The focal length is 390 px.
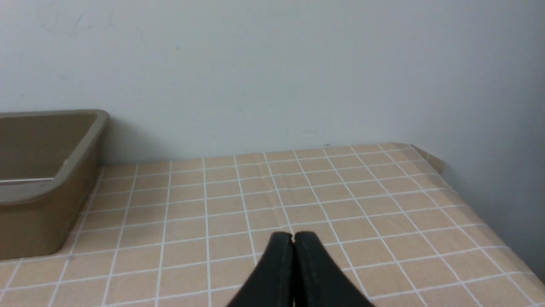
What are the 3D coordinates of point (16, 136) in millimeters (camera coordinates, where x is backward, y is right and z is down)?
(-520, -355, -32)

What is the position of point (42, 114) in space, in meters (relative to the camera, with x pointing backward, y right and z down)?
(-0.519, -0.318, -0.061)

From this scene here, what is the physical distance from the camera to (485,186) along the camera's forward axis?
0.731 meters

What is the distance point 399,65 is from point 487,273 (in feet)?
1.086

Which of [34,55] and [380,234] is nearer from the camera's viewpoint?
[380,234]

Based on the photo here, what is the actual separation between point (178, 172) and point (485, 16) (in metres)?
0.510

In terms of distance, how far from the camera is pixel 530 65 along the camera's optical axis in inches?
24.75

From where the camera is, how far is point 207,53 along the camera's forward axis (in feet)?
1.756

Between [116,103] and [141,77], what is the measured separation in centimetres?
5.4

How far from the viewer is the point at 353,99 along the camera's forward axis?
605 mm

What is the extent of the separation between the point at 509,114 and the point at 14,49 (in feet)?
2.475

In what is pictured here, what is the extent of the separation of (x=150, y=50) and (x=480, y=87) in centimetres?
51.4

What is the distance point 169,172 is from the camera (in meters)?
0.561

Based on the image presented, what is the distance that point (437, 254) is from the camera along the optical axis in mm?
407

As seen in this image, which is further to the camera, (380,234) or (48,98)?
(48,98)

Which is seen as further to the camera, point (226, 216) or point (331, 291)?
point (226, 216)

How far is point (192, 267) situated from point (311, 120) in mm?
309

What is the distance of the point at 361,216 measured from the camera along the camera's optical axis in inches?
18.31

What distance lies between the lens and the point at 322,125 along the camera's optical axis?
0.616 metres

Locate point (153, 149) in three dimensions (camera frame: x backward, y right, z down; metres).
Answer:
(-0.588, -0.193, -0.016)

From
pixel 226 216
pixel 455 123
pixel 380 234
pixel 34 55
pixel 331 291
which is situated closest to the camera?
pixel 331 291

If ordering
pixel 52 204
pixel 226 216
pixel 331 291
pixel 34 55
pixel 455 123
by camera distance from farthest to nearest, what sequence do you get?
pixel 455 123, pixel 34 55, pixel 226 216, pixel 52 204, pixel 331 291

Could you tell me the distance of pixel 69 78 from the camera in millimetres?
521
